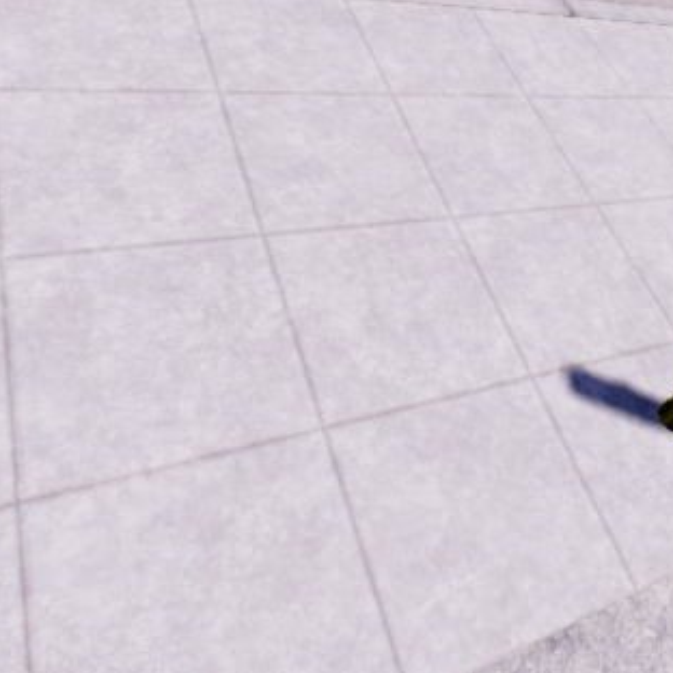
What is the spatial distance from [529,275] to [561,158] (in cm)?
138

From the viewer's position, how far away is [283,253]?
414 centimetres

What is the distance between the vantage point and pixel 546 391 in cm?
403

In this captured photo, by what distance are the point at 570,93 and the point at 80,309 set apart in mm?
4435

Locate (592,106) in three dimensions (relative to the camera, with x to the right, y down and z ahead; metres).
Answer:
(2.32, -2.09, 5.76)

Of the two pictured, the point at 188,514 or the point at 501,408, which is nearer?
the point at 188,514

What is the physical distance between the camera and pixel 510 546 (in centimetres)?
351

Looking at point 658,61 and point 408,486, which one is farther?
point 658,61

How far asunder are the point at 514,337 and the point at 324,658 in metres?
2.03

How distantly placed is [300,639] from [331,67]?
387cm

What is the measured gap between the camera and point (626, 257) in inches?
189

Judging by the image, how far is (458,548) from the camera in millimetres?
3454

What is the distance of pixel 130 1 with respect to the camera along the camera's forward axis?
502 cm

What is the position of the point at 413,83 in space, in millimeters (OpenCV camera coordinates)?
(623, -2047, 5304)

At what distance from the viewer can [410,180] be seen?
471cm

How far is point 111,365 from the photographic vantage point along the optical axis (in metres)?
3.58

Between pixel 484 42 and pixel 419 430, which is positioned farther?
pixel 484 42

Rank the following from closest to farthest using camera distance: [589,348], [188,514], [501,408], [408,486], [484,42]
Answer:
[188,514] → [408,486] → [501,408] → [589,348] → [484,42]

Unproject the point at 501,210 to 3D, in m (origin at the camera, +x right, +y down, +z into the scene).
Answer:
(1.20, -0.91, 4.76)

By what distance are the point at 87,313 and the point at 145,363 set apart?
15.5 inches

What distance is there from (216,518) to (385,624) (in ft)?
2.85

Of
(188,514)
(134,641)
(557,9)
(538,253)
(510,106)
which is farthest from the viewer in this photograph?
(557,9)

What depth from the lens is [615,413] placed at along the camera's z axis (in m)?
4.06
